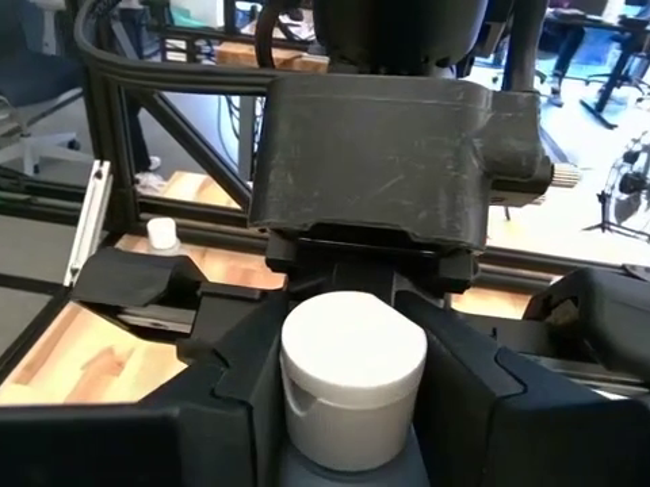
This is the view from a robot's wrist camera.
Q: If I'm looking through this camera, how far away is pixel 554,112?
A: That's 386.4 cm.
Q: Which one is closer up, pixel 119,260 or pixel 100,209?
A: That would be pixel 119,260.
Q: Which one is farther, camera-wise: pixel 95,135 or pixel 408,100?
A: Looks like pixel 95,135.
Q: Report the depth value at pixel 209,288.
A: Roughly 13.4 cm from the viewpoint.
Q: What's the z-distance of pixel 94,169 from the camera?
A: 51.4 cm or so.
